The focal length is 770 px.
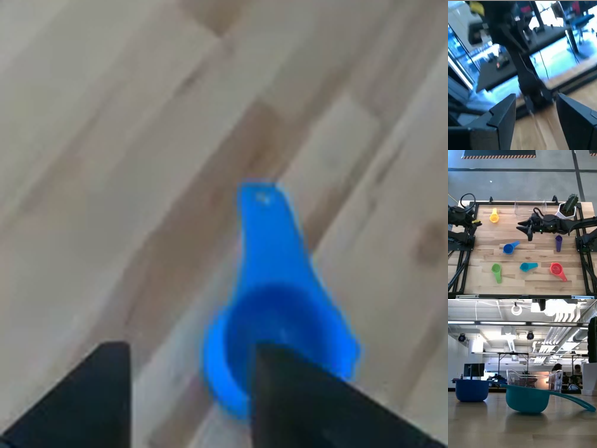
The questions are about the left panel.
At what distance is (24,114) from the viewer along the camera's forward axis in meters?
0.456

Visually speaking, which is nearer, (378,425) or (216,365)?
(378,425)

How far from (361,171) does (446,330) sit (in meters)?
0.117

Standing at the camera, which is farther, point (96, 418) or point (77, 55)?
point (77, 55)

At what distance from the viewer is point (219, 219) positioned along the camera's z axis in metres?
0.480

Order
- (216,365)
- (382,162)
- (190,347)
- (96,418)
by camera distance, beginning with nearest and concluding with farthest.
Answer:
(96,418)
(216,365)
(190,347)
(382,162)

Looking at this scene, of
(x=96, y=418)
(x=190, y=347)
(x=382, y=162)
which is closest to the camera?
(x=96, y=418)

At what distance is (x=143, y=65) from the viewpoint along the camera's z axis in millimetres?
499

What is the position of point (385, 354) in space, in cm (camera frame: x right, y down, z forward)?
(9.8, 8.1, 48.9)

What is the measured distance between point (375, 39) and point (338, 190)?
132 mm

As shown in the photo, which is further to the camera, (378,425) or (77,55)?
(77,55)

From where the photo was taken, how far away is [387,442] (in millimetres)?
76

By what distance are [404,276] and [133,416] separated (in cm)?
20.5

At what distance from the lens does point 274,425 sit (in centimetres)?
9.4

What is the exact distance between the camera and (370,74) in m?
0.566

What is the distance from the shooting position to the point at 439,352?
50.4 cm

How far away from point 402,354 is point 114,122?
0.230 metres

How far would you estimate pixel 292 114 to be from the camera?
528 millimetres

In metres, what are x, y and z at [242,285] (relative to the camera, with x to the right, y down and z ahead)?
(0.009, 0.033, 0.418)

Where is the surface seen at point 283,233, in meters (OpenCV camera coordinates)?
(0.032, 0.006, 0.441)

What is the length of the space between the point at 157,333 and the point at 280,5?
0.853 feet

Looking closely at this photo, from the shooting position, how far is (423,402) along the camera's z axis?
1.597 feet

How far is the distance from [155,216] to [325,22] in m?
0.208
